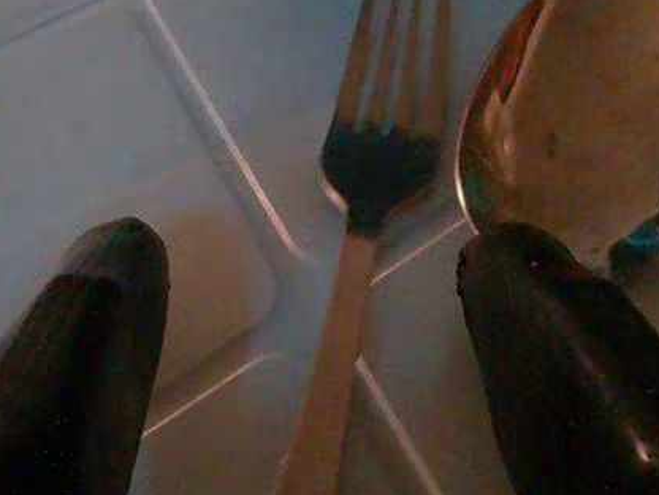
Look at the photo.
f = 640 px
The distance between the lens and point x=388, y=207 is 12.3 cm.
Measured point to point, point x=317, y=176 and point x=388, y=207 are 1.5 cm apart.
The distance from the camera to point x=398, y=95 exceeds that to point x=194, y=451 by 3.7 cm.
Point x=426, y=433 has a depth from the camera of 10.1 cm.
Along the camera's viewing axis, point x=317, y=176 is 12.6 cm out.
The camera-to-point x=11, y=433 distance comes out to 5.8 cm.
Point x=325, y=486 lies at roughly 9.6 cm from the camera.
